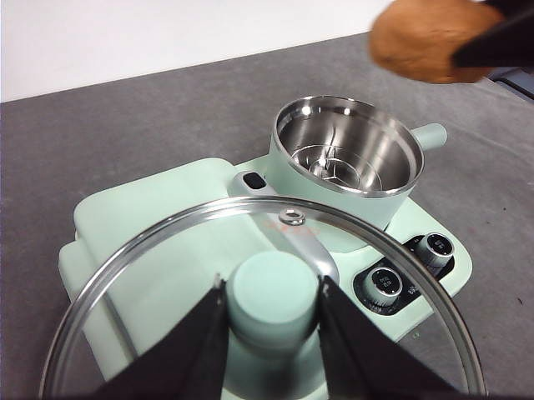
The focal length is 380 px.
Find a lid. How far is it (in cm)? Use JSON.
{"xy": [229, 295], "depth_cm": 10.8}
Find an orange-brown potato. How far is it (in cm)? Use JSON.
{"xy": [415, 35], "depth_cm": 17.5}
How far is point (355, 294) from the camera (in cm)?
35.9
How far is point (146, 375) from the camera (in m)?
0.07
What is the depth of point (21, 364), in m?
0.33
